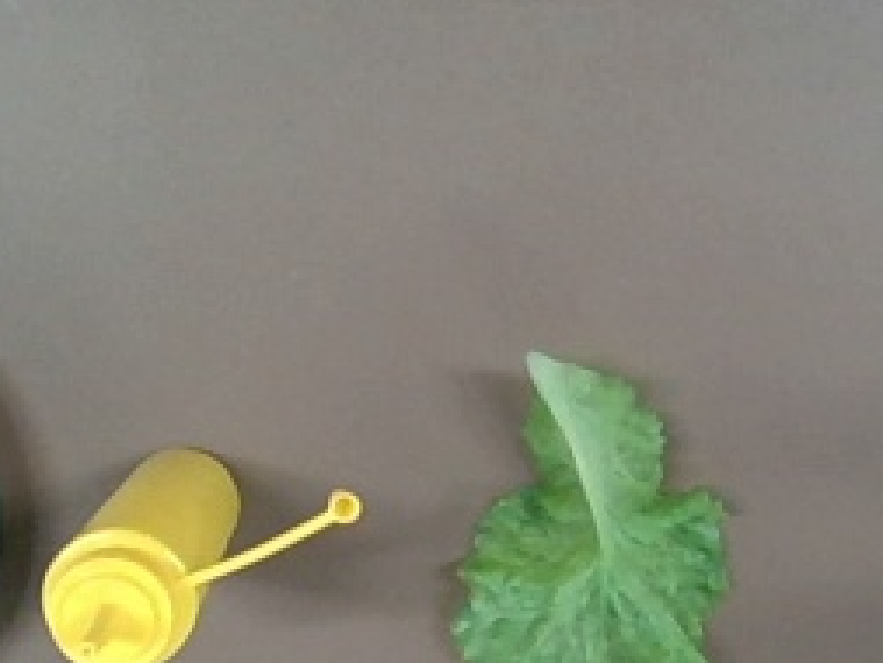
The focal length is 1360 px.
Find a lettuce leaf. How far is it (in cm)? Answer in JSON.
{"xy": [595, 574], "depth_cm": 55.3}
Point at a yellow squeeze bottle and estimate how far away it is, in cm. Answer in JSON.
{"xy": [120, 598], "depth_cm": 41.0}
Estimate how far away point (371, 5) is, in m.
0.516
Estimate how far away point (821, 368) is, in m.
0.560
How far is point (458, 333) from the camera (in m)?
0.548
